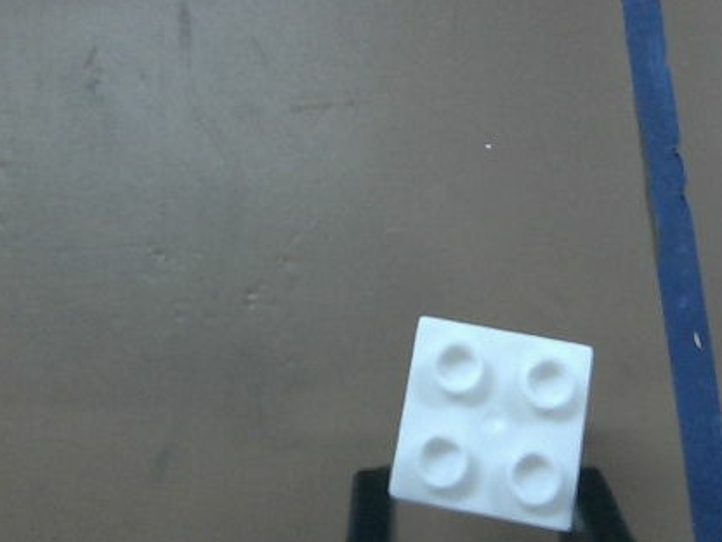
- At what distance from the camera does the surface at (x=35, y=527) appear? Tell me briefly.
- Roughly 196 millimeters from the viewpoint.
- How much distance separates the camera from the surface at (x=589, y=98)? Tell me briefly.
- 199 millimeters or so.
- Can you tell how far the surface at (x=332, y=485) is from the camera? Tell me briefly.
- 189 millimeters.
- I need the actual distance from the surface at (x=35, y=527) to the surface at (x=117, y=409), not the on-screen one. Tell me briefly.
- roughly 32 millimeters
